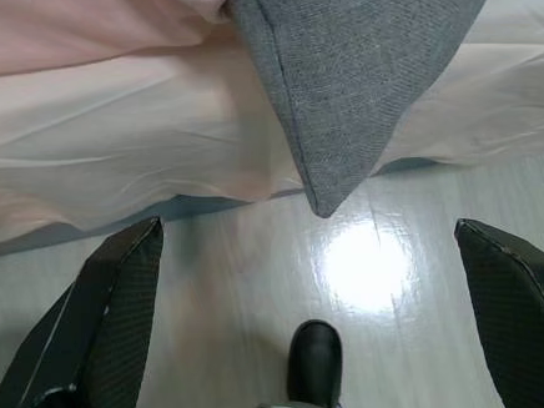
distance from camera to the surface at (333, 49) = 14.0 centimetres
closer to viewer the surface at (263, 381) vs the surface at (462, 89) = the surface at (462, 89)
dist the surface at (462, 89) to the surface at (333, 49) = 20.4 centimetres
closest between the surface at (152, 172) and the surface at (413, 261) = the surface at (152, 172)
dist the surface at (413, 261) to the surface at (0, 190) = 52.9 centimetres
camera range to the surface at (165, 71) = 25.0 centimetres
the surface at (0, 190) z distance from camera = 32.6 centimetres
